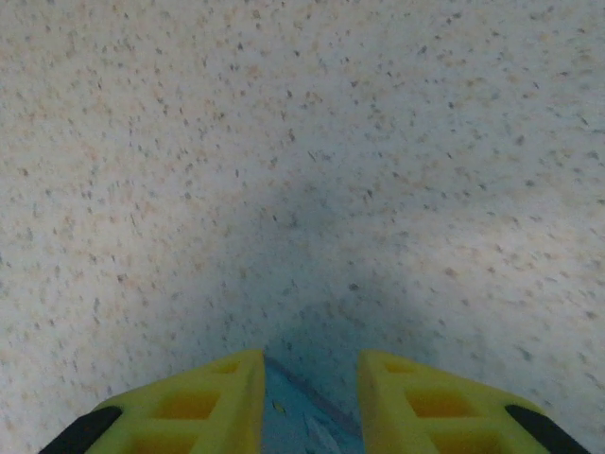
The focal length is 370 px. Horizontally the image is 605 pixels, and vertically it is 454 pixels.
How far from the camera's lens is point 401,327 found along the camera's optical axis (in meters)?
0.152

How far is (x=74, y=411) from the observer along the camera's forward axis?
0.175 meters

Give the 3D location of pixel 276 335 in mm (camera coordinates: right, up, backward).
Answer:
(-12, -45, -161)

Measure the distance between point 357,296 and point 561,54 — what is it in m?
0.130

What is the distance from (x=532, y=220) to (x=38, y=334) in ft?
0.766

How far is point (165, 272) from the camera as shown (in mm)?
173

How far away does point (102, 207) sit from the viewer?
0.598 feet

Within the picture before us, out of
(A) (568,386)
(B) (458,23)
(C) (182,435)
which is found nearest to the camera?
(C) (182,435)

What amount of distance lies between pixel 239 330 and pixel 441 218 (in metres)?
0.099

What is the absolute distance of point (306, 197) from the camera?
0.164m

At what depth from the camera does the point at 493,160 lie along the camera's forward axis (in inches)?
5.96

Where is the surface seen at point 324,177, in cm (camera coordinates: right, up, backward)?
(0.9, 2.4, -16.4)

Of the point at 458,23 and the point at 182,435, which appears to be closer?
the point at 182,435

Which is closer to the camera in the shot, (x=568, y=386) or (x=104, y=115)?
(x=568, y=386)

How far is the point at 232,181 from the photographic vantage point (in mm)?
171

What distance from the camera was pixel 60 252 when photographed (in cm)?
18.4

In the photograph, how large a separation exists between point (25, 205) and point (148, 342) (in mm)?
100
